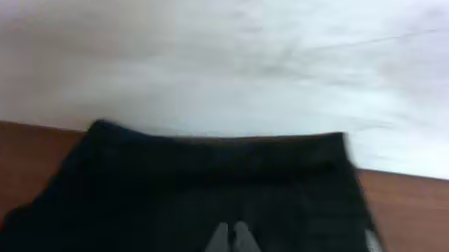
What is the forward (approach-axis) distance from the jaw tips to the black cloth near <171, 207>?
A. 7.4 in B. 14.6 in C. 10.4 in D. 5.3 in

D.

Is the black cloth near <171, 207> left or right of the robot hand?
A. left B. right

A.

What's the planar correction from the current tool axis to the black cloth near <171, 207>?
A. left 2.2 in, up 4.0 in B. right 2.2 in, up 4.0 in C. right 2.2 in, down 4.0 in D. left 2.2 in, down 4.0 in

D.

